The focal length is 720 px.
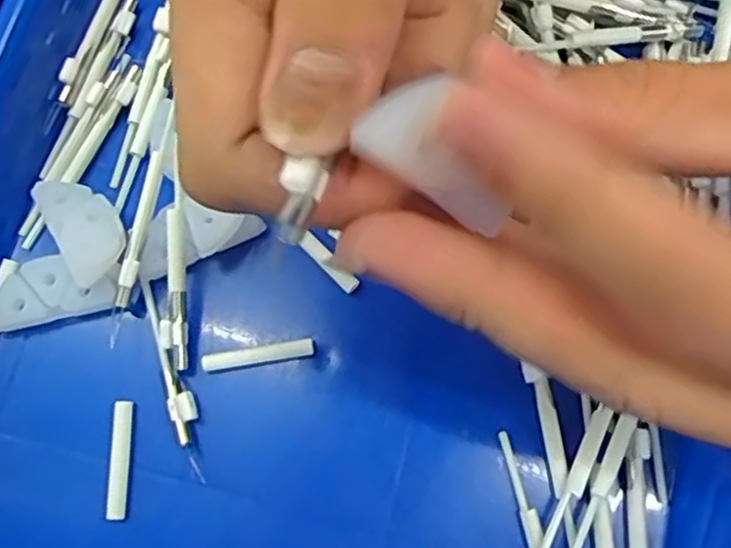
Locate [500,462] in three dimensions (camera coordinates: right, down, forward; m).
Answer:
(0.039, 0.055, 0.208)

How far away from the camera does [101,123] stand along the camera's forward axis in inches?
9.38

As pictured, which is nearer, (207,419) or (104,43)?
(207,419)

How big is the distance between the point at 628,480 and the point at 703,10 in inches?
5.94

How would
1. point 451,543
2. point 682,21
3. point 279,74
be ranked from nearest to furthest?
1. point 279,74
2. point 451,543
3. point 682,21

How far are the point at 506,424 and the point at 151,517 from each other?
4.19 inches

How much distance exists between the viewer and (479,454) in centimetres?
21.0

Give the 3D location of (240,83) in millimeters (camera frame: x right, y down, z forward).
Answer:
(-21, -32, 121)

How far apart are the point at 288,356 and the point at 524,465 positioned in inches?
2.99

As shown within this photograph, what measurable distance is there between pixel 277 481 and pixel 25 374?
0.277 ft

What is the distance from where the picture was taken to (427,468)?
0.211 m

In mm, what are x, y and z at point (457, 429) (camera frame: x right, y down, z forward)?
(27, 46, 213)

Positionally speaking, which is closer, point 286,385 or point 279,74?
point 279,74

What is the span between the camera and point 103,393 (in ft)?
0.713

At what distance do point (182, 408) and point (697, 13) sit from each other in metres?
0.205

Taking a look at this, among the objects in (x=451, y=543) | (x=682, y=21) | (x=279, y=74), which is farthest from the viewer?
(x=682, y=21)

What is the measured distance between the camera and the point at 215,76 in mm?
120

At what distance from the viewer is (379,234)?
123 mm

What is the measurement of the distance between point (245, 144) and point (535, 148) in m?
0.049

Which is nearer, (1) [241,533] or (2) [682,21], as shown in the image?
(1) [241,533]

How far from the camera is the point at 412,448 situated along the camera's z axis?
0.212m

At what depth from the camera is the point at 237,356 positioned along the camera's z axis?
0.217 metres

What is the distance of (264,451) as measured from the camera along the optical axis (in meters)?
0.215
